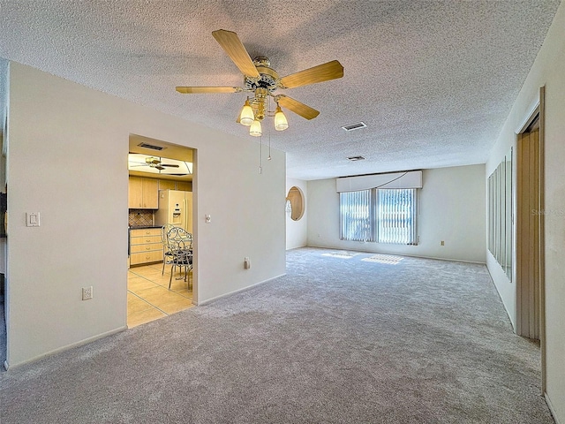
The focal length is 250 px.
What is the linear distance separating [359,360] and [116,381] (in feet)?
6.13

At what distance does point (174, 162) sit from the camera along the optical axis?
17.1 feet

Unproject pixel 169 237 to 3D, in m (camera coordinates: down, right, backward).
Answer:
(0.49, -2.23, -4.93)

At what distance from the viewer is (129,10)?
1434mm

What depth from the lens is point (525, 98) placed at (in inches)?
86.0

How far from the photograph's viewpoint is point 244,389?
1748 millimetres

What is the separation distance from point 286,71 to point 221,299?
2.95 metres

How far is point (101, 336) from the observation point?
246cm

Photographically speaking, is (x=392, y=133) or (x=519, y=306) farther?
(x=392, y=133)

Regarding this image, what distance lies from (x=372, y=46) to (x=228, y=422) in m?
2.58

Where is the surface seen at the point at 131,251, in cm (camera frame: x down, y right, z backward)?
(89, -342, -567)

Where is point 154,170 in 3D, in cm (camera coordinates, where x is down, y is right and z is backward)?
(-92, -288, -563)

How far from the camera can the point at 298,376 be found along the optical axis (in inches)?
73.9

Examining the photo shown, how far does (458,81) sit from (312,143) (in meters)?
2.27

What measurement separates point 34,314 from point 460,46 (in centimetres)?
386

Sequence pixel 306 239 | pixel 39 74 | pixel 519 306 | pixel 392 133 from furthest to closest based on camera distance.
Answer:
pixel 306 239, pixel 392 133, pixel 519 306, pixel 39 74

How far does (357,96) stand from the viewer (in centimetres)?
252

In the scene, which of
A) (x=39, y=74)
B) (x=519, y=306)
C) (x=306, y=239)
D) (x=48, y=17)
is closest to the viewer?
(x=48, y=17)

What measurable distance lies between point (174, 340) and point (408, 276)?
4.11 m

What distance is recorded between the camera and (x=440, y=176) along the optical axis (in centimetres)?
650

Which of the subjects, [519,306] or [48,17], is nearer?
[48,17]

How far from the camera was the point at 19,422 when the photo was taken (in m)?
1.47

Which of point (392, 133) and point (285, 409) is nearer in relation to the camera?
point (285, 409)
